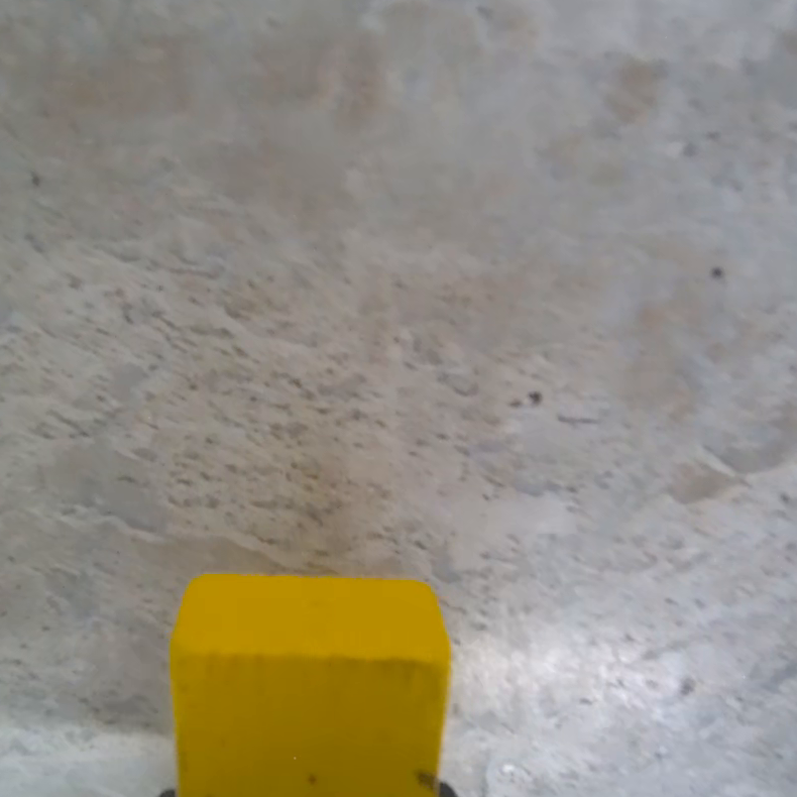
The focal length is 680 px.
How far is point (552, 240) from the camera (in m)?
0.084
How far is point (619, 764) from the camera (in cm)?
10.4
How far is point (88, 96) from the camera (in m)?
0.081
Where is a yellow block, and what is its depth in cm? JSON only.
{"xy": [310, 663], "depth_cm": 6.8}
